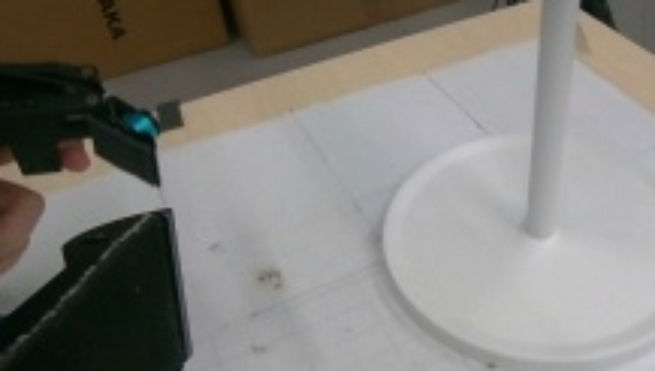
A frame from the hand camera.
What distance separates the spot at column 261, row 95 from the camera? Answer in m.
0.639 metres
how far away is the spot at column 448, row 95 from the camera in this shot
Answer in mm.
569 millimetres
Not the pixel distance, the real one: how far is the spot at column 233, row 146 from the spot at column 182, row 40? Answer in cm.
149.8 centimetres
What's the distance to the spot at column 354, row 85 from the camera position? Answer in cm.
63.1 centimetres
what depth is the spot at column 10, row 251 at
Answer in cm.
34.5 centimetres
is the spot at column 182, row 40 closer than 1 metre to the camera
no
